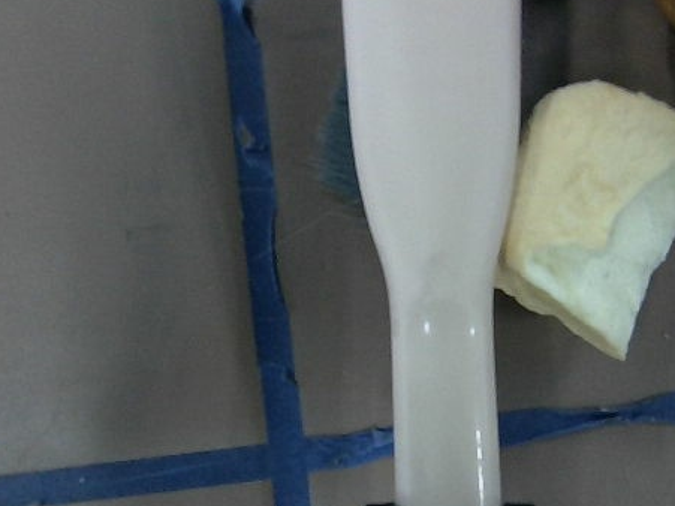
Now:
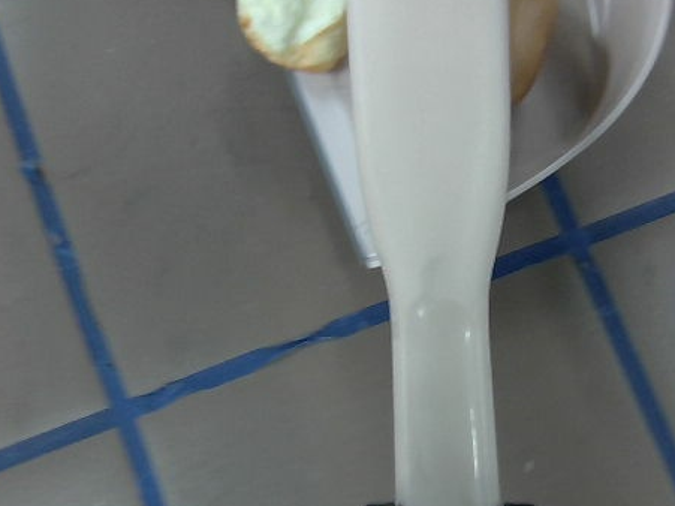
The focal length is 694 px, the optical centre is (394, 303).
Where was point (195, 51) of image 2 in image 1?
out of view
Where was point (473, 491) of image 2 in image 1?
moved
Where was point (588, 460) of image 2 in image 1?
out of view
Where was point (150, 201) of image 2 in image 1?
hidden
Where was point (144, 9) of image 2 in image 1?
out of view
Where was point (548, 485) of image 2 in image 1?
out of view
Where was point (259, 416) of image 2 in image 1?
out of view
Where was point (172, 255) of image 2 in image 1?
hidden
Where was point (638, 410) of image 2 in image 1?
out of view
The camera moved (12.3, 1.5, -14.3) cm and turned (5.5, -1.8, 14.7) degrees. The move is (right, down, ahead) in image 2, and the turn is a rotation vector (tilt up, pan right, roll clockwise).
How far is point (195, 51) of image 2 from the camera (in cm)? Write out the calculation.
In image 1: out of view, so can't triangulate
Depth ≈ 35.5 cm
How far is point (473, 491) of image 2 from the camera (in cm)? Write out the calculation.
In image 1: it moved, so can't triangulate
Depth ≈ 15.0 cm
